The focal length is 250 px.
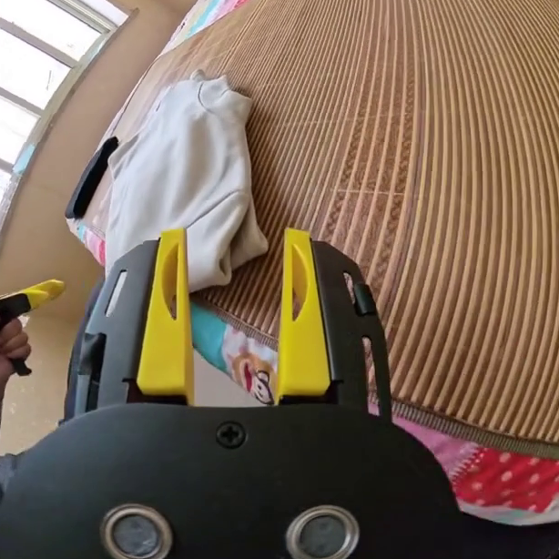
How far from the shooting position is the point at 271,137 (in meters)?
0.246

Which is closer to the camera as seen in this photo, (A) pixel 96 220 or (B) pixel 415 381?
(B) pixel 415 381

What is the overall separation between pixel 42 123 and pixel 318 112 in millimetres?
1488

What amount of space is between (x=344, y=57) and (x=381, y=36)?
5.4 centimetres

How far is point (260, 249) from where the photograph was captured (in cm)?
20.7

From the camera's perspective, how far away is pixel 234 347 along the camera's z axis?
0.205 meters

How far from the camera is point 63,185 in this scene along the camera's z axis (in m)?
0.908

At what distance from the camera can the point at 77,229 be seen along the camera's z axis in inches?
22.60

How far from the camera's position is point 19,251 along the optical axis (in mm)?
835

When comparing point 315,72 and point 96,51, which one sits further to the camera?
point 96,51

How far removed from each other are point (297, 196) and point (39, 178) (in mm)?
1376

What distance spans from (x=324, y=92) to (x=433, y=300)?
0.730 feet

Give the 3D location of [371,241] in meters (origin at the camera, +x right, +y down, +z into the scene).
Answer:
(0.064, -0.024, 0.171)

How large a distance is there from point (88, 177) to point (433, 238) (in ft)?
2.708

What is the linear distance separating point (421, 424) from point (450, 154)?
0.174 m

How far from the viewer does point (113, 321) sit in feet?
0.224

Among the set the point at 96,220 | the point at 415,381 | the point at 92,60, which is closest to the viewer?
the point at 415,381

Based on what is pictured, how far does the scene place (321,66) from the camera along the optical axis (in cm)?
23.1

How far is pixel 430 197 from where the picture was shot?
0.155m

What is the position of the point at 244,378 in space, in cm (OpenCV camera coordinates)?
(-2.5, 7.8, 19.4)

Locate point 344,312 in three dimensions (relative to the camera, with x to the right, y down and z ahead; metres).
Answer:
(0.022, 0.011, 0.085)

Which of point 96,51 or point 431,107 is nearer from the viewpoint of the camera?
point 431,107

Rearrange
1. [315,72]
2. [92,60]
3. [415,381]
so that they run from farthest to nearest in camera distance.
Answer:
[92,60]
[315,72]
[415,381]
